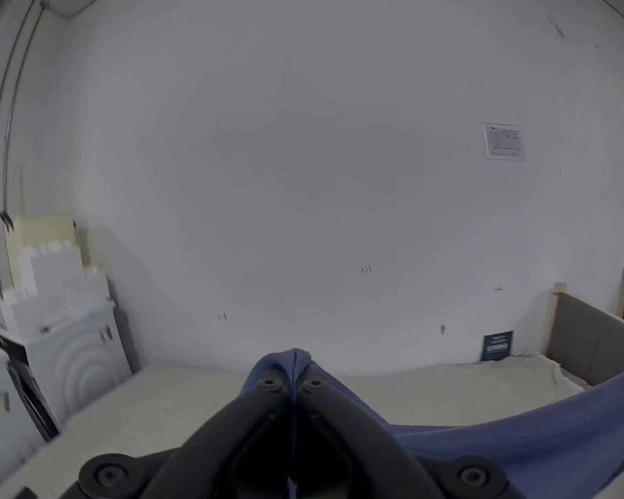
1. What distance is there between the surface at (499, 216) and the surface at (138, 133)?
171.4 cm
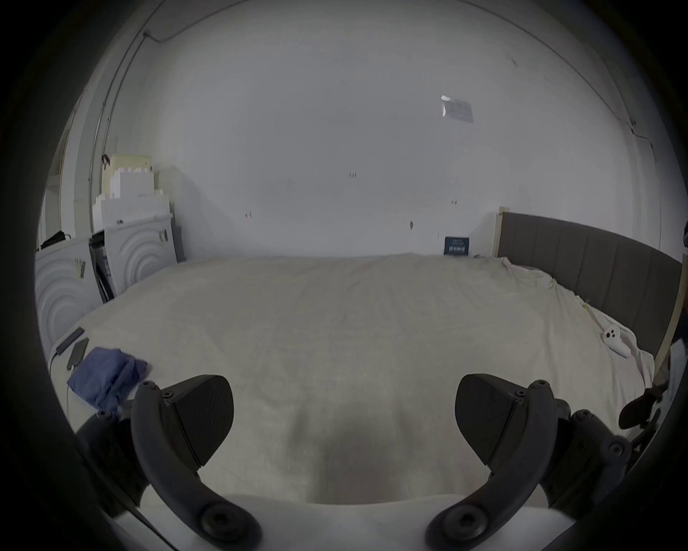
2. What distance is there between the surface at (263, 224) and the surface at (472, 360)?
120.5 cm
